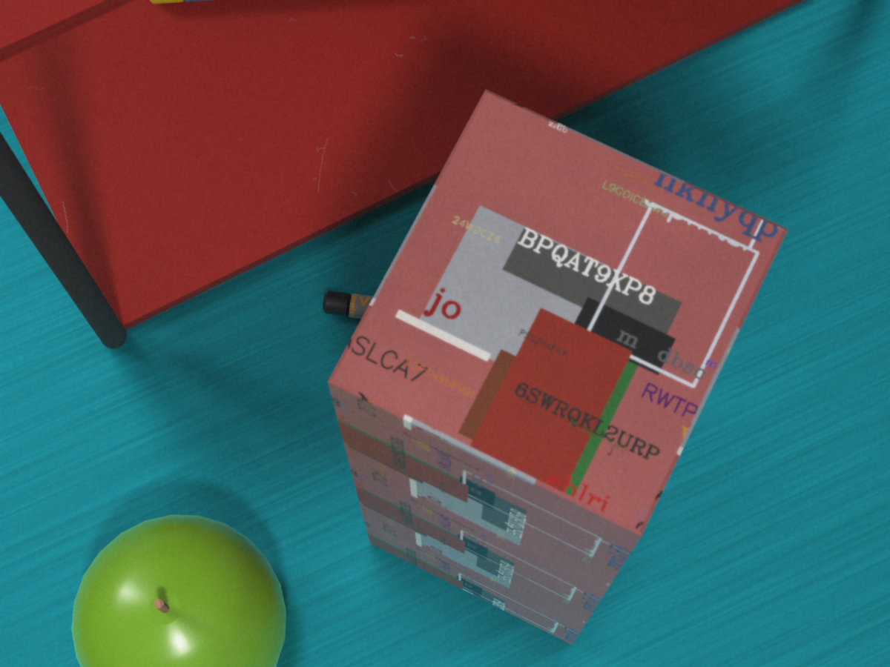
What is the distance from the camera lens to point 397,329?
0.349 metres

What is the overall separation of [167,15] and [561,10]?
0.428 feet

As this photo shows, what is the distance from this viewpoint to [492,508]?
1.266 feet

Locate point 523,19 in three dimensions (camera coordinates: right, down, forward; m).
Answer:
(0.026, -0.104, 0.579)

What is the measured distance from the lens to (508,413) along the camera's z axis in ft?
1.130

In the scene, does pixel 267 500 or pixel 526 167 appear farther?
pixel 267 500

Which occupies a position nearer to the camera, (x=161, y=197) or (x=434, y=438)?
(x=434, y=438)

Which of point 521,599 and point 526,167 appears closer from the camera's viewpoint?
point 526,167

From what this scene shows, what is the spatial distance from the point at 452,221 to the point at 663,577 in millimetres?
213

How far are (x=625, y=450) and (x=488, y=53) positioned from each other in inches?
10.28

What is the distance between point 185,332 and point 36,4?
19.7 centimetres

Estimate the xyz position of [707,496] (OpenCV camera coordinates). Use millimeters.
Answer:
(81, 50, 541)

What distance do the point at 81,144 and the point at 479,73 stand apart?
131 millimetres

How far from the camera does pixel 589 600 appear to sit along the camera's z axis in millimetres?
437

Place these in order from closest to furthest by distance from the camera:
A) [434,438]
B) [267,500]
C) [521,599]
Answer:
1. [434,438]
2. [521,599]
3. [267,500]

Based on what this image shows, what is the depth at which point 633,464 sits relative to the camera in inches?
13.45

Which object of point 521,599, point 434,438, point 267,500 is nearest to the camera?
point 434,438

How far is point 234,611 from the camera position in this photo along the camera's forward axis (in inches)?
18.91

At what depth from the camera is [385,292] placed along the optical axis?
0.351 meters

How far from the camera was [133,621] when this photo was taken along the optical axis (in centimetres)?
47.6

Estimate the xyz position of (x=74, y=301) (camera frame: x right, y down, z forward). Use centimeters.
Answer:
(-10.7, -0.9, 50.7)

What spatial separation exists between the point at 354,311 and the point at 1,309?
113mm

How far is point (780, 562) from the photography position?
535mm
